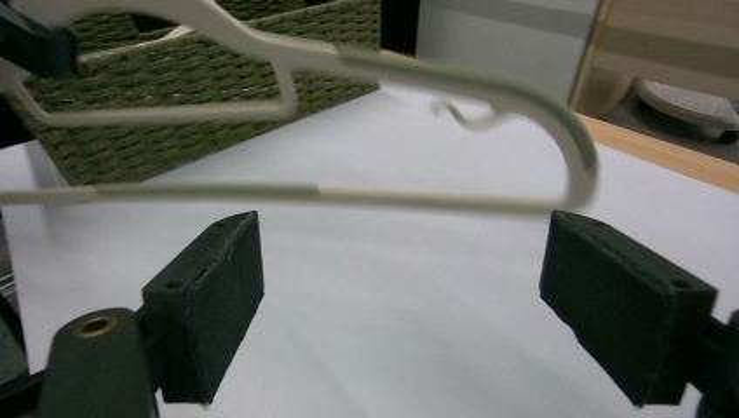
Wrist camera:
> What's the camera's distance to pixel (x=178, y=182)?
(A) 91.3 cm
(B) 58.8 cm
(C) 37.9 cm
C
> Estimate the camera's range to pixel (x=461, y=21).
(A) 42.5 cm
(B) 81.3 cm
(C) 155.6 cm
C
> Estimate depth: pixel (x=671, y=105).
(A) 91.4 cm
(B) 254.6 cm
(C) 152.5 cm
C
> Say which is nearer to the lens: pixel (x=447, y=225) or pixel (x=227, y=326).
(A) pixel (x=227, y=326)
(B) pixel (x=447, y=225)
A
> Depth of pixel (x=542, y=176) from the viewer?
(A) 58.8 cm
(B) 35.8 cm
B
